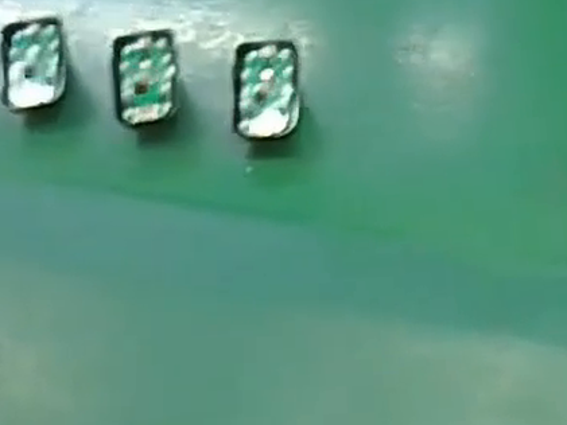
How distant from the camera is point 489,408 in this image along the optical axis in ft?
1.571

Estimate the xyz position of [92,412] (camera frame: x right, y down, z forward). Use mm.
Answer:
(-97, 102, 524)

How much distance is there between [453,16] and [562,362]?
48.3 cm

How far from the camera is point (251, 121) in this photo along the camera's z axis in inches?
24.11

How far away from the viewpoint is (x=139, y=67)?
64.4 cm

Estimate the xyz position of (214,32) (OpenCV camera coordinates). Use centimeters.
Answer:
(-5.0, -13.3, 70.1)

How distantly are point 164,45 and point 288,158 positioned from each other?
0.119 m

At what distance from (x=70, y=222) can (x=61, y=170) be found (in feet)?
0.164

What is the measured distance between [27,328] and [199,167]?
0.145 metres

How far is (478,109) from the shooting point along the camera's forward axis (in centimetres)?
64.1

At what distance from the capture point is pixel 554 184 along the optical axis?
54.8cm

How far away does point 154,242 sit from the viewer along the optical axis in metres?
0.594

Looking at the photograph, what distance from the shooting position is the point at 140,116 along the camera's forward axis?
63.1cm

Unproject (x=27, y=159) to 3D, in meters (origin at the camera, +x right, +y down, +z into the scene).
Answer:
(-0.169, -0.037, 0.662)

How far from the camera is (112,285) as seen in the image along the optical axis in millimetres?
577

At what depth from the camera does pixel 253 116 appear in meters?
0.612

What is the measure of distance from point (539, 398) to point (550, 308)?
51mm
